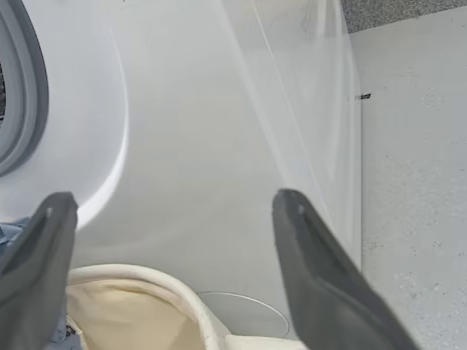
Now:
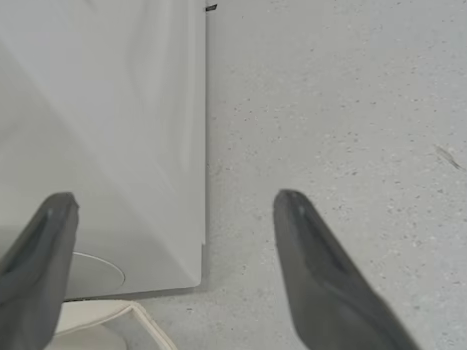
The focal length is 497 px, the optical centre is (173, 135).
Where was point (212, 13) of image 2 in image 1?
[366, 101]
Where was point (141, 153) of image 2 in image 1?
[327, 218]
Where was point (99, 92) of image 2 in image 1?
[305, 165]
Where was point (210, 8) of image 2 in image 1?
[364, 96]
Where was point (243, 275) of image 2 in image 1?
hidden
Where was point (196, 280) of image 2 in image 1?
hidden
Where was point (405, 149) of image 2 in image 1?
out of view
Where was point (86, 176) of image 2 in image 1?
hidden
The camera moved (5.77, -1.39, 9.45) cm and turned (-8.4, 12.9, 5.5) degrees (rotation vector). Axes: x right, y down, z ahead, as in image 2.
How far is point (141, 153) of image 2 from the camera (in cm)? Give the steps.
Match in image 1: (327, 218)
Lens distortion: small
With the camera's turn undone = (327, 218) rotated by (8.4, -12.9, -5.5) degrees = (213, 133)
Disparity in x = 213 - 141 = 72 px
Pixels from centre = 213 - 173 = 40 px
Depth = (focal length * move right - pixels from centre * move ahead) / disparity = (497 * 5.77 - 40 * 9.45) / 72 = (2867.69 - 378) / 72 = 2489.69 / 72 = 34.6 cm
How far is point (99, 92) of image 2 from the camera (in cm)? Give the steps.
Match in image 1: (305, 165)
Lens distortion: small
With the camera's turn undone = (305, 165) rotated by (8.4, -12.9, -5.5) degrees = (189, 85)
Disparity in x = 189 - 99 = 90 px
Pixels from centre = 189 - 173 = 16 px
Depth = (focal length * move right - pixels from centre * move ahead) / disparity = (497 * 5.77 - 16 * 9.45) / 90 = (2867.69 - 151.2) / 90 = 2716.49 / 90 = 30.2 cm
